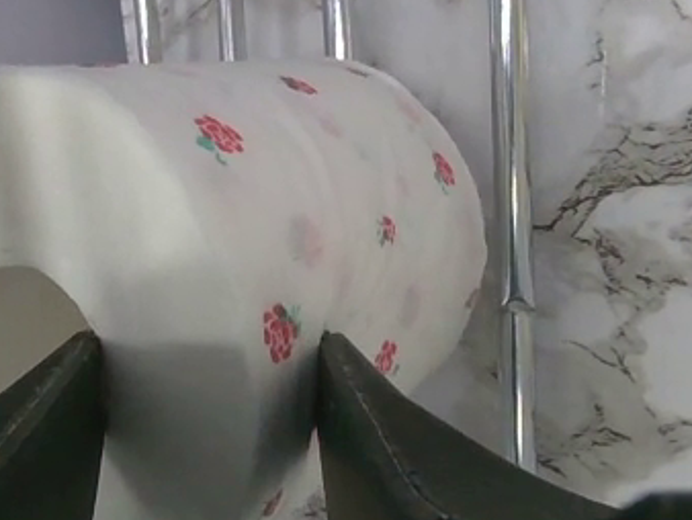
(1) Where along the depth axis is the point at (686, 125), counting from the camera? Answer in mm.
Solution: It's 210 mm away.
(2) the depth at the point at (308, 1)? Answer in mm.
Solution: Its depth is about 294 mm.
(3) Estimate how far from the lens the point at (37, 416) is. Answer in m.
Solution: It's 0.10 m away.
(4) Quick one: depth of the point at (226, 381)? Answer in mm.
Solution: Around 126 mm.
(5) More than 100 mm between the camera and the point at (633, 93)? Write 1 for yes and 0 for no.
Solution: 1
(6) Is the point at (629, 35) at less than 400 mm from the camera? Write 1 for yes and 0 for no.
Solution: 1
